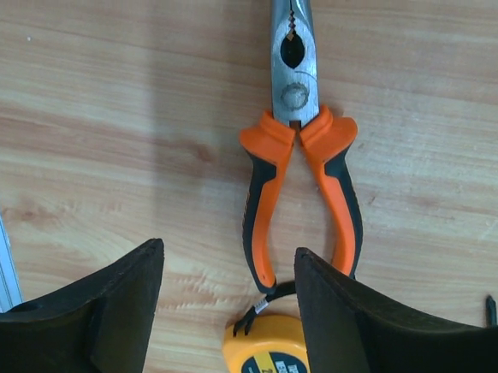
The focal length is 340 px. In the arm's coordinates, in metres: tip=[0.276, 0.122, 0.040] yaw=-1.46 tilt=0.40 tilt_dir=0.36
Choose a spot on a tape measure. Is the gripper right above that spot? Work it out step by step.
Tape measure: at (271, 368)
Where the gripper would land: (235, 217)
Error right in the picture ≈ 0.027 m
Error up in the picture ≈ -0.096 m
Picture right, in the arm's axes = (cos(yaw), sin(yaw)) = (cos(-1.46), sin(-1.46)) = (0.111, -0.994)
Picture up, in the arm's axes = (-sin(yaw), cos(yaw)) = (0.994, 0.111)
Move = error right × picture right + error up × picture up = 0.027 × (0.111, -0.994) + (-0.096) × (0.994, 0.111) = (-0.092, -0.037) m
New position = tip + move = (0.276, 0.122) + (-0.092, -0.037) = (0.184, 0.085) m
Length of the move = √((-0.092)² + (-0.037)²) = 0.099 m
Lined up (within 0.02 m)? 0.099 ≥ 0.02, so no
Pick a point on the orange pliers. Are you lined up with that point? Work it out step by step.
Orange pliers: at (296, 103)
Where the gripper would land: (235, 217)
Error right in the picture ≈ 0.024 m
Error up in the picture ≈ 0.063 m
Picture right, in the arm's axes = (cos(yaw), sin(yaw)) = (cos(-1.46), sin(-1.46)) = (0.111, -0.994)
Picture up, in the arm's axes = (-sin(yaw), cos(yaw)) = (0.994, 0.111)
Move = error right × picture right + error up × picture up = 0.024 × (0.111, -0.994) + 0.063 × (0.994, 0.111) = (0.065, -0.017) m
New position = tip + move = (0.276, 0.122) + (0.065, -0.017) = (0.341, 0.105) m
Length of the move = √(0.065² + (-0.017)²) = 0.067 m
Lined up (within 0.02 m)? 0.067 ≥ 0.02, so no
